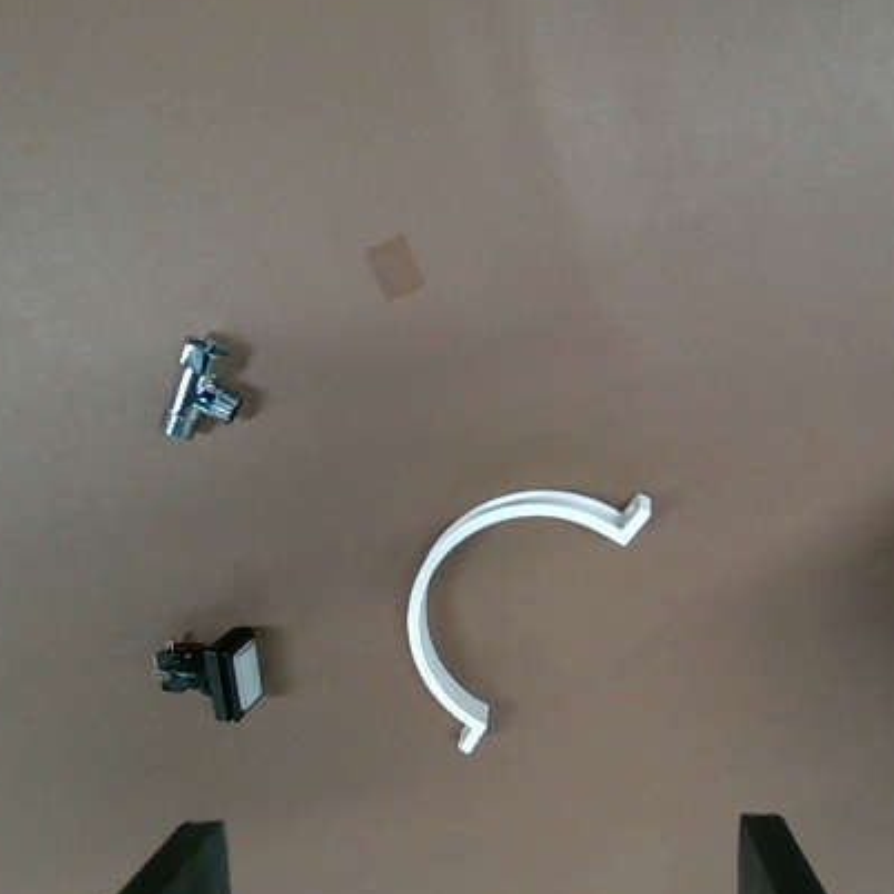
Operator: Is the gripper's aim off the white curved strip near 421,606 by no more than 2 inches? (yes/no)
Robot: No
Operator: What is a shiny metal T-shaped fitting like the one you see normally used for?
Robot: Joining or branching pipes
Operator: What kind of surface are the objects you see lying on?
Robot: A plain brown surface
Operator: Say how far the tool tip is from the small black switch near 221,672. In inches, please. Digits only.
Robot: 15.6
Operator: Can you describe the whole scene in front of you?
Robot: I see a plain brown surface with a few separate items spread over it: a shiny metal T-shaped fitting, a black part with a pale square face, and a white C-shaped piece with bent ends. There is also a small flat brown rectangle on the surface. The dark tips of my gripper show at the bottom corners.
